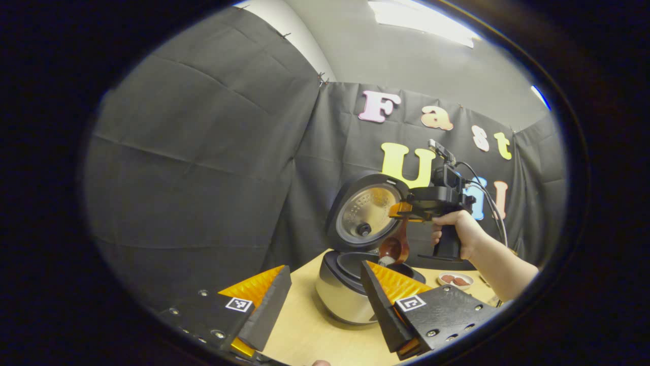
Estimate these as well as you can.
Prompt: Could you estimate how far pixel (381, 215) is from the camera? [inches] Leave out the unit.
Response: 18.7

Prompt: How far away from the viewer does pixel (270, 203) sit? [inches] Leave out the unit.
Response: 33.0

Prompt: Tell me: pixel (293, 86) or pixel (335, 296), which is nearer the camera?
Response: pixel (335, 296)

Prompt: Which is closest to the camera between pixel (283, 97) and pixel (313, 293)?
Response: pixel (313, 293)

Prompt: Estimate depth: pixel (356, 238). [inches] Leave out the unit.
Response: 18.0

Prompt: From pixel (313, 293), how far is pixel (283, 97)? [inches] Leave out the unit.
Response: 42.6

